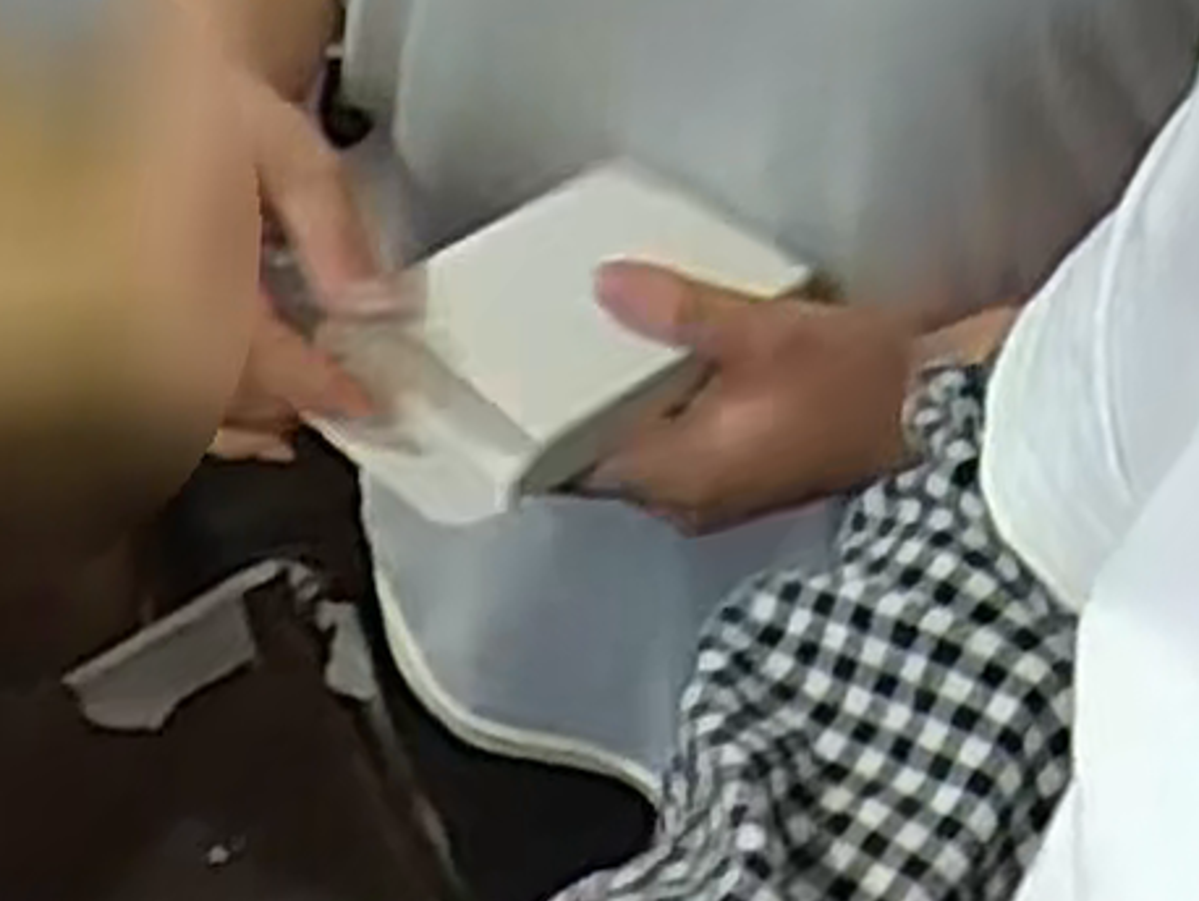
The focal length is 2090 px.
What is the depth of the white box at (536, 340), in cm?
55.5
